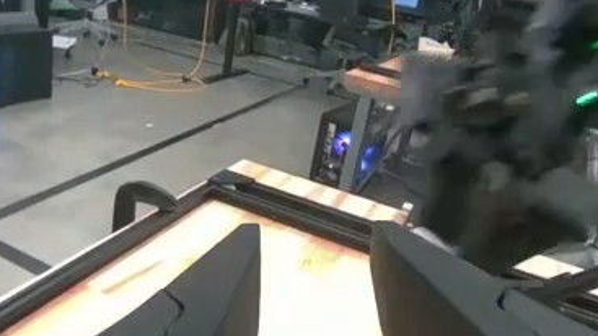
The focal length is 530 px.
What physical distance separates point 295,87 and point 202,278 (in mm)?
5338

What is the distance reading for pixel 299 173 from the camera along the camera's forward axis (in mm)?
3369

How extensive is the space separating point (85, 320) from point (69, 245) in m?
1.84

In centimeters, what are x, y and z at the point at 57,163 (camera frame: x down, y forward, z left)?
(-2.4, 293.7, 137.6)

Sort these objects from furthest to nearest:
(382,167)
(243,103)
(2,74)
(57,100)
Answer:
(243,103), (57,100), (2,74), (382,167)

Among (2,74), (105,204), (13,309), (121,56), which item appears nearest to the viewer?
(13,309)

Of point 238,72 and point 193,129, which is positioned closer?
point 193,129

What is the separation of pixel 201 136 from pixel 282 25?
2.11 meters

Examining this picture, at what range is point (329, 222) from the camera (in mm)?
854

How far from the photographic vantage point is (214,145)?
141.17 inches

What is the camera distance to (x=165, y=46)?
5709mm

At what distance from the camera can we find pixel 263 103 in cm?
474.6

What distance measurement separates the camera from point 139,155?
10.646 feet

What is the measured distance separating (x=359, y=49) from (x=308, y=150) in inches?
59.69

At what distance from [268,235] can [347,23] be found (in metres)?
4.24

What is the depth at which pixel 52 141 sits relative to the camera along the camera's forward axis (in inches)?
126.67

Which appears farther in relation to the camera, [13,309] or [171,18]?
[171,18]

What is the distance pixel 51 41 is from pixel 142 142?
111.2cm

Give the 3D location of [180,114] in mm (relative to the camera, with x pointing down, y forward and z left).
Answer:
(-416, 4086, 935)

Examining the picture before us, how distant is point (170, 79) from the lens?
496.6 cm

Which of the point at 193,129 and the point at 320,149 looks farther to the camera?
the point at 193,129

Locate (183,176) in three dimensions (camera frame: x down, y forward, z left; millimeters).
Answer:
(51, 3053, 677)

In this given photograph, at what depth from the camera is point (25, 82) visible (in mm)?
3671
